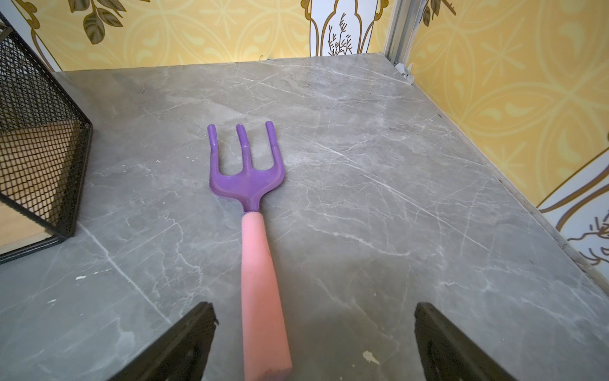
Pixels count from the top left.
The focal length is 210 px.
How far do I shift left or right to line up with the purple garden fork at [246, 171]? 6.6 centimetres left
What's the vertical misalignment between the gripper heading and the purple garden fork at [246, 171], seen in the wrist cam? 0.8 centimetres up
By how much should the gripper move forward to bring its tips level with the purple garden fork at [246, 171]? 13.9 centimetres
